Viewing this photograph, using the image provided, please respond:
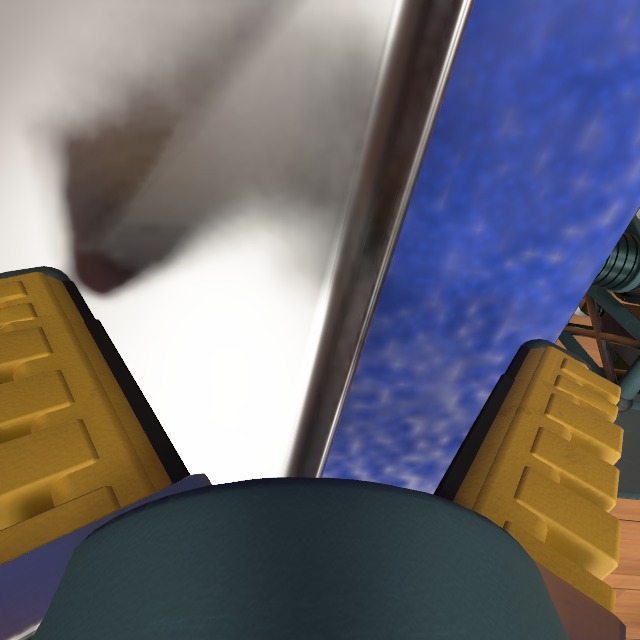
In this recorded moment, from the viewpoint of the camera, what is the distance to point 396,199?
8.6 centimetres

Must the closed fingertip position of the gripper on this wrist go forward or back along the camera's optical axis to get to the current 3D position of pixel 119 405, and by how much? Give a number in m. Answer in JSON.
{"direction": "back", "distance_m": 0.047}

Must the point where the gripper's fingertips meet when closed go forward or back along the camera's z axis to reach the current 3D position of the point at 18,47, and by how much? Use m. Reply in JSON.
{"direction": "back", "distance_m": 0.027}

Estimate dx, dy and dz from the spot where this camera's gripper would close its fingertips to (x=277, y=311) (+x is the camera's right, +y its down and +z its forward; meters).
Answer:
(-0.008, -0.011, 0.012)

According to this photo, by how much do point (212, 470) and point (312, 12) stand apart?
0.15 meters

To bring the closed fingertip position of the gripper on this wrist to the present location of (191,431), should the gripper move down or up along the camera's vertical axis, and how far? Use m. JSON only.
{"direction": "down", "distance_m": 0.032}

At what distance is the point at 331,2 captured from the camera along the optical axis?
0.09 meters

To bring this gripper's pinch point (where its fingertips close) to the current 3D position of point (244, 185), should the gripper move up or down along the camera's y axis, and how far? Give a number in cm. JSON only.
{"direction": "up", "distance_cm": 4.2}

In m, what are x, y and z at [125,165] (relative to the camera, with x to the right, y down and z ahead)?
(-0.047, -0.038, 0.105)

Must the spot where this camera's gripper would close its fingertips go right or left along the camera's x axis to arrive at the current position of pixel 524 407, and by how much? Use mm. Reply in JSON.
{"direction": "right", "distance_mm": 47}

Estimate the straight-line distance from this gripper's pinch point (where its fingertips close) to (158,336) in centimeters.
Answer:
4.8

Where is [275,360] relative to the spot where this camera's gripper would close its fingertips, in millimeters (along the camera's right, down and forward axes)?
(-10, 5, 22)

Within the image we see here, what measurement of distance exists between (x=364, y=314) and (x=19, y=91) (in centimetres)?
9.1

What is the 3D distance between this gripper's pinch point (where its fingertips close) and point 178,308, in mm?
41

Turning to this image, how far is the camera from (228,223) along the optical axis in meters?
0.11

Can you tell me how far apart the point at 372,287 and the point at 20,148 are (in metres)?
0.09

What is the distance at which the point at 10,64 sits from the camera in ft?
0.30

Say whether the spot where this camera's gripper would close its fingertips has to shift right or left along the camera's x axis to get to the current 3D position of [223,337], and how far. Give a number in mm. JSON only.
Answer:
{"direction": "left", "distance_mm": 26}

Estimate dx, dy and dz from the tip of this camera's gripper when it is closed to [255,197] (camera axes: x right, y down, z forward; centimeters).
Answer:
(-1.2, -4.0, -0.8)

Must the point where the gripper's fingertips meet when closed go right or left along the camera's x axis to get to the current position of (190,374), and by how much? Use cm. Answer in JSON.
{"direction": "left", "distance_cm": 3.8}
